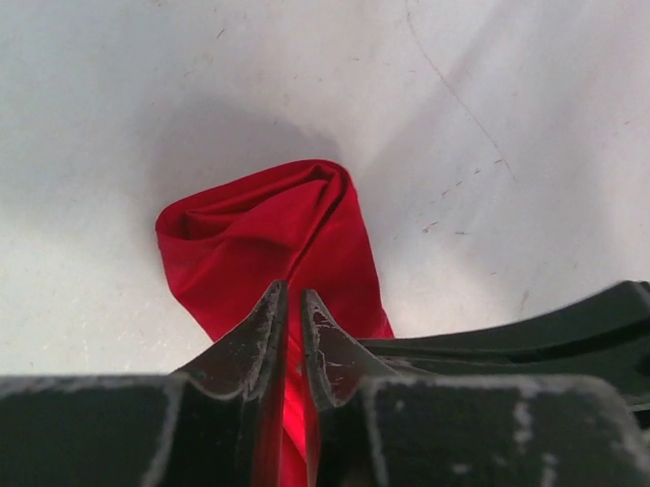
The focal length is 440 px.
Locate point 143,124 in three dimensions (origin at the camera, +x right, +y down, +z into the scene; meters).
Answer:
(-0.060, -0.039, 0.139)

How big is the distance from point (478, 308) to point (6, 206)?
286mm

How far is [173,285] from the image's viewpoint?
0.528 feet

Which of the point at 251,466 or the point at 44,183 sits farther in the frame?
the point at 44,183

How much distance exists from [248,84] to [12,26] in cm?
7.2

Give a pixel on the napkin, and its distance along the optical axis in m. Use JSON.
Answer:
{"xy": [269, 233], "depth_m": 0.158}

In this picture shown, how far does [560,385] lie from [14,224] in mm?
147

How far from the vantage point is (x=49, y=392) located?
0.104ft

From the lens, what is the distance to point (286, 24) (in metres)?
0.157

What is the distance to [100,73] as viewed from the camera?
127 mm

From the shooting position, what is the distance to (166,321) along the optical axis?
0.170 m

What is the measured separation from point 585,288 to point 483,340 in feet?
1.040

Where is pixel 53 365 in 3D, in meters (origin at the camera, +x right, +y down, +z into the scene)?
(-0.097, 0.044, 0.149)

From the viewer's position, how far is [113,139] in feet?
0.444

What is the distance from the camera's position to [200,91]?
147mm

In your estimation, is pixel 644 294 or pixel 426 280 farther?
pixel 426 280

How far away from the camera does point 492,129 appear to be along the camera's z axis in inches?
9.83

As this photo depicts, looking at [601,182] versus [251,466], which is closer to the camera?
[251,466]
